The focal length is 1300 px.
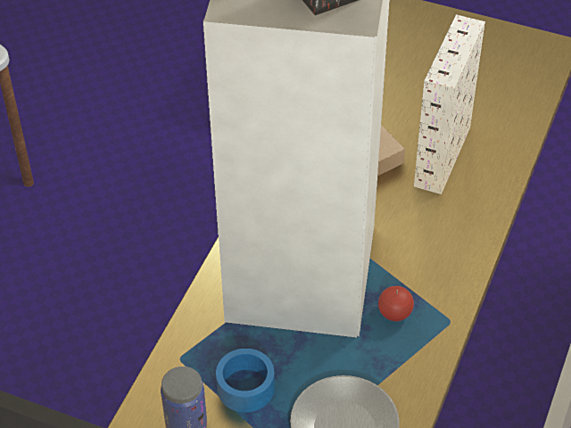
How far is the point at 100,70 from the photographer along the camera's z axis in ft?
12.608

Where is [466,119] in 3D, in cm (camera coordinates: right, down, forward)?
(35.6, -18.6, 256.6)

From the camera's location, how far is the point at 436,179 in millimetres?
2505

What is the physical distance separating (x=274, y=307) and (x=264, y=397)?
0.553ft

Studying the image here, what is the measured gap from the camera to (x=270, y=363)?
2212 mm

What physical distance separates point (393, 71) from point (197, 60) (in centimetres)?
122.2

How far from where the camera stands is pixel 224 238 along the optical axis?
2.154 meters

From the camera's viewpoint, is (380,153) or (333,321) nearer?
(333,321)

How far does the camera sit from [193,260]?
11.028 feet

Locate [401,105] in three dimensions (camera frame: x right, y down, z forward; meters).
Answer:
(0.241, -0.225, 2.695)

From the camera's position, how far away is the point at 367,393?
7.249ft

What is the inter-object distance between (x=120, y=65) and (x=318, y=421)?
6.320 feet

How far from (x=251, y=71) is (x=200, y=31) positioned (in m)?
2.132

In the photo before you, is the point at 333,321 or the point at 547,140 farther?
the point at 547,140

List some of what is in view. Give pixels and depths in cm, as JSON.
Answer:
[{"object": "box", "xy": [448, 103], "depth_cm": 235.1}]

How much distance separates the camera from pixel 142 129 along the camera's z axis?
12.071ft

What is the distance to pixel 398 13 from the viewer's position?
2.889 metres

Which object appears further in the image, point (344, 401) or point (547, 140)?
point (547, 140)
